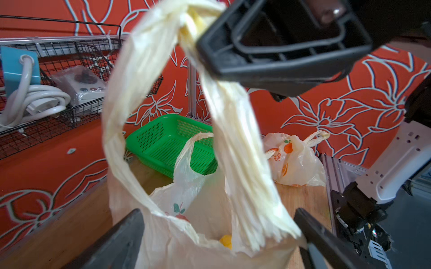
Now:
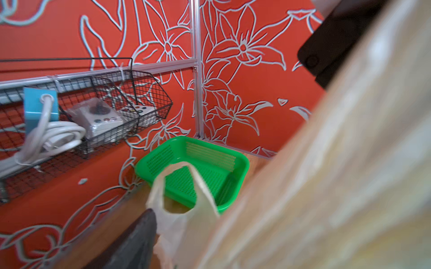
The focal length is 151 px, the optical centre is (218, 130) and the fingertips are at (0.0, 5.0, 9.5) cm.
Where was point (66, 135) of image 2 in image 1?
[49, 100]
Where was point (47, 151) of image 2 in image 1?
[31, 115]
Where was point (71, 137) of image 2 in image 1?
[55, 103]
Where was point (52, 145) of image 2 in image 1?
[36, 109]
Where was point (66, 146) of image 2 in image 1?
[49, 110]
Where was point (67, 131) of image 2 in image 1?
[50, 95]
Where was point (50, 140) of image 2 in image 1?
[33, 103]
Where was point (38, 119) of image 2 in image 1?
[19, 81]
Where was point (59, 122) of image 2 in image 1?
[41, 86]
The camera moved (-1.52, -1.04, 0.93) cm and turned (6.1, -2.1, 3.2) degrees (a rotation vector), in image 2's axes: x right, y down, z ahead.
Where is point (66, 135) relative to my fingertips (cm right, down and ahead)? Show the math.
In image 1: (49, 100)
Lens distortion: small
Without the rotation = (49, 100) rotated by (-6.1, 2.1, -3.2) degrees = (62, 126)
Shift in y = 126 - 135 = -9 px, too small to triangulate
Depth: about 21.6 cm
Right of the camera = (x - centre x) * depth / focal length = (66 - 218) * 21.6 / 151 = -21.7 cm
Down from the camera = (y - centre y) * depth / focal length = (135 - 130) * 21.6 / 151 = 0.7 cm
Offset = (right, down, depth) - fingertips = (-21.7, 0.7, 21.6) - (0.0, 5.0, 9.5) = (-21.7, -4.3, 12.1) cm
Between the fingers? no
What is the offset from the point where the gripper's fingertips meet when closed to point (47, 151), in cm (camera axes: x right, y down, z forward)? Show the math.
In image 1: (31, 115)
Lens distortion: small, but non-square pixels can throw off triangulation
Depth: about 21.2 cm
Right of the camera: about -23.9 cm
Down from the camera: about 2.8 cm
Offset = (right, down, depth) - fingertips = (-23.9, 2.8, 21.2) - (0.0, 5.0, 9.5) = (-23.9, -2.2, 11.7) cm
Between the fingers? no
